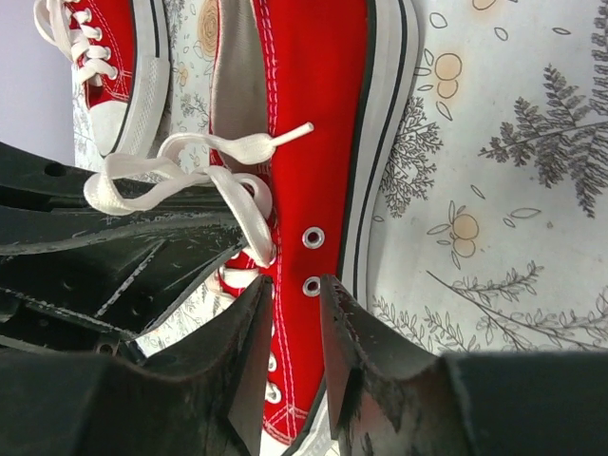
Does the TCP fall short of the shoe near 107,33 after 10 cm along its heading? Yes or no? yes
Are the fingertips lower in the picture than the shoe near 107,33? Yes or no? yes
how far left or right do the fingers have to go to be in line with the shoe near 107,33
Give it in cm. left: 14.3 cm
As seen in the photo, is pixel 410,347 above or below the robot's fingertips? below
